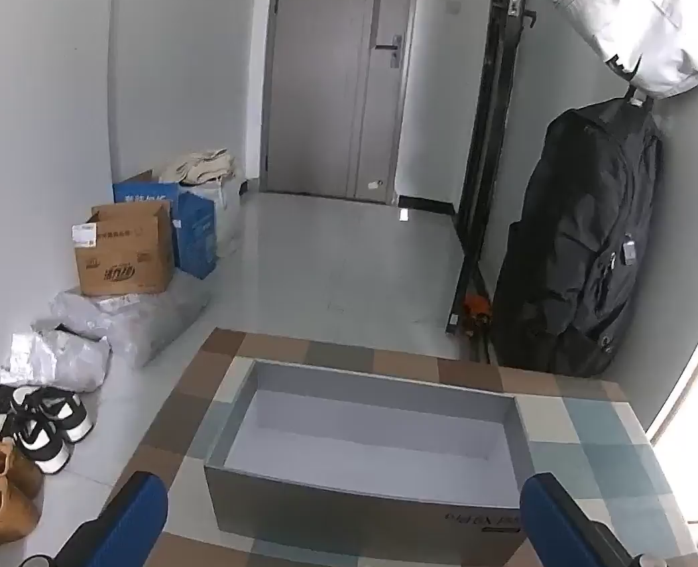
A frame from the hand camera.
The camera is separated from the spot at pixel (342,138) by 246.0 cm.
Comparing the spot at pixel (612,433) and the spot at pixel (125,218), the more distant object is the spot at pixel (125,218).
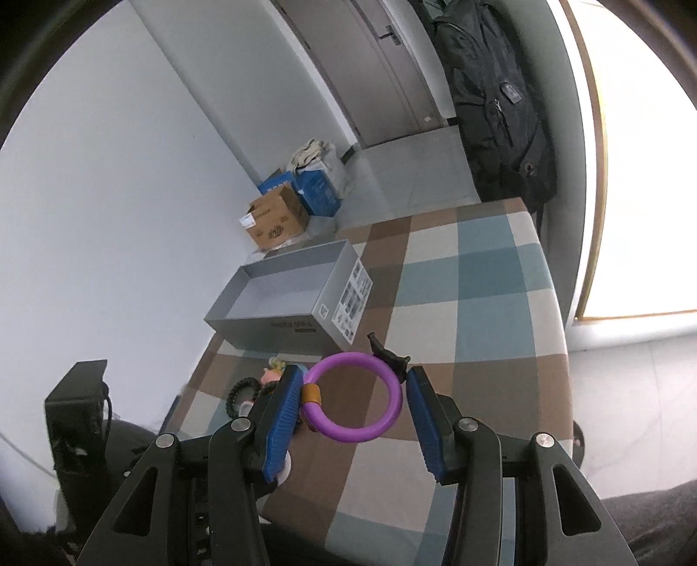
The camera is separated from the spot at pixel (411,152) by 178.1 cm.
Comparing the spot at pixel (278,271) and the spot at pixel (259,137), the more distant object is the spot at pixel (259,137).
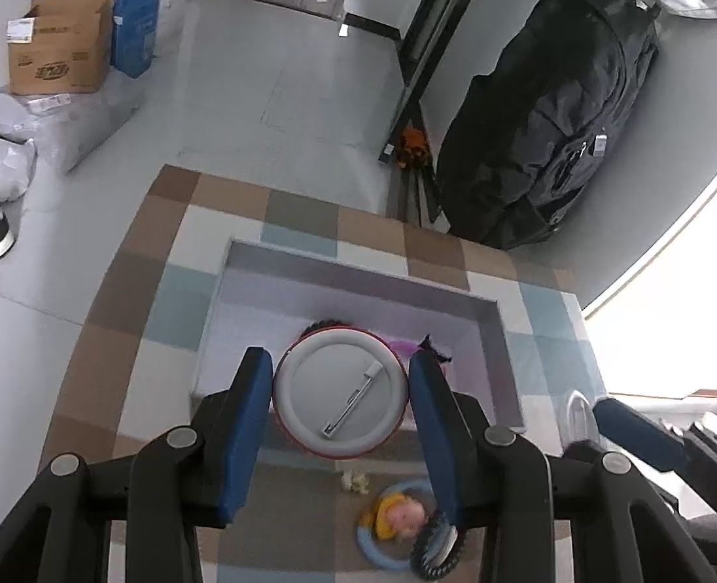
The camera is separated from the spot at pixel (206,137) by 100.1 cm.
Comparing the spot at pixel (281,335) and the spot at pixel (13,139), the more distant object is the spot at pixel (13,139).
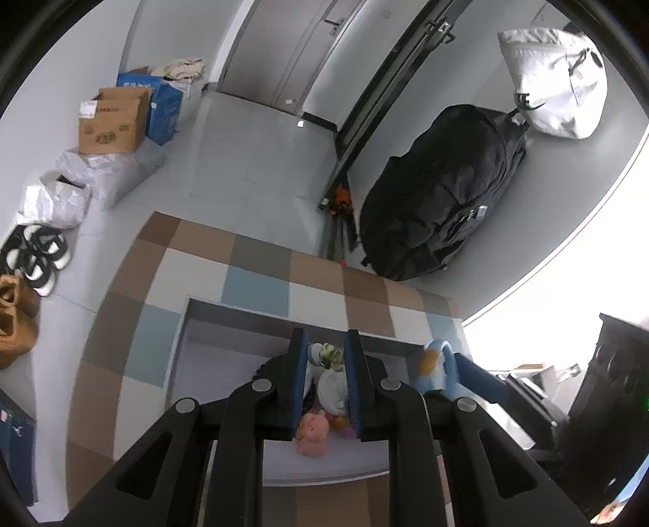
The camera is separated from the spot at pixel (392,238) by 51.6 cm.
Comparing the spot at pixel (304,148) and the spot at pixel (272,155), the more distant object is the spot at pixel (304,148).
